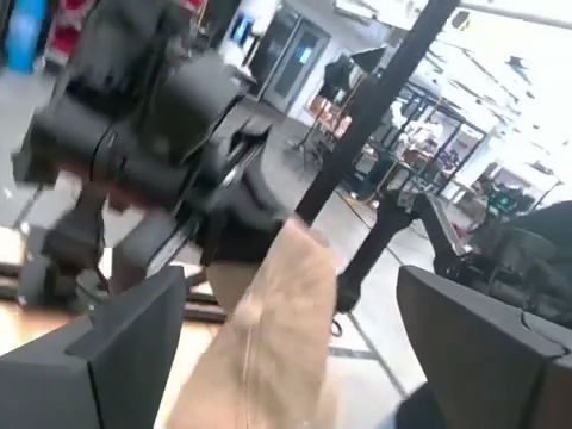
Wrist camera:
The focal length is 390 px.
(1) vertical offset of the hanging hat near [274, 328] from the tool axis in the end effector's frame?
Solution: Down 0.065 meters
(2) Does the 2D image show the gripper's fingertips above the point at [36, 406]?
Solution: Yep
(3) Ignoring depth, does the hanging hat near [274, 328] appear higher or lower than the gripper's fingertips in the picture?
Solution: Lower
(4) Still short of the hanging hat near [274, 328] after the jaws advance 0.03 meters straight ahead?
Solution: Yep
